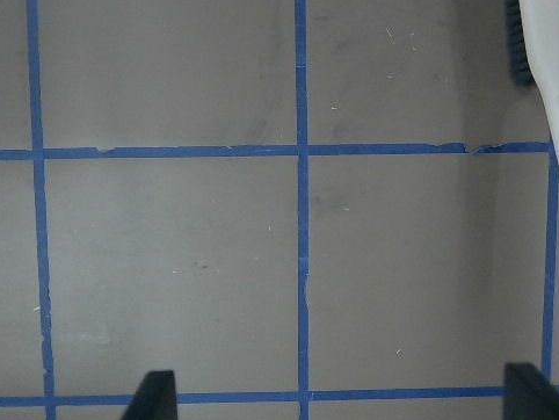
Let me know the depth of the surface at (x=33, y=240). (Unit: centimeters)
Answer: 51 centimeters
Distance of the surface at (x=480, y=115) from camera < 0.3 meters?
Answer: no
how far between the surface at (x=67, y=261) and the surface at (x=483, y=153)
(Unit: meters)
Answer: 0.40 meters
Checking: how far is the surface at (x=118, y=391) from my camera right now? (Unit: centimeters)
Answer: 53 centimeters
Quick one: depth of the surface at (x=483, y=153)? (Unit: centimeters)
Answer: 50 centimeters
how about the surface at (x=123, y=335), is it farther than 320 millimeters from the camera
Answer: yes
